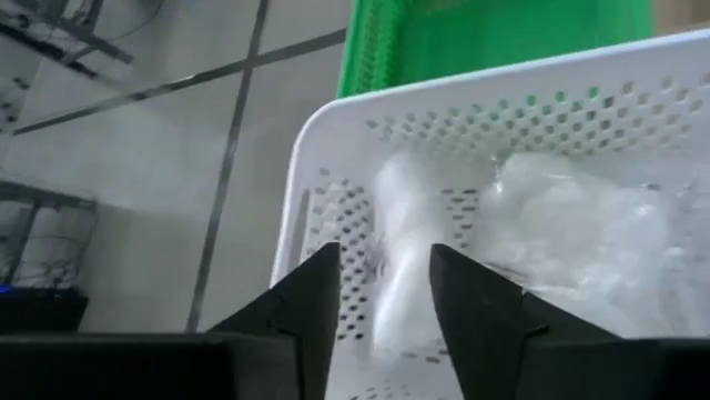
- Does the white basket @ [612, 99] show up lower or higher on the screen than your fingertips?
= higher
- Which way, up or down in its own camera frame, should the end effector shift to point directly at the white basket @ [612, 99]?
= up
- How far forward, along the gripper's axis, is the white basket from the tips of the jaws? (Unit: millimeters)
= 48
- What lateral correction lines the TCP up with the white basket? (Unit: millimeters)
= right: 89
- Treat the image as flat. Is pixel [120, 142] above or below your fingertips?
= above
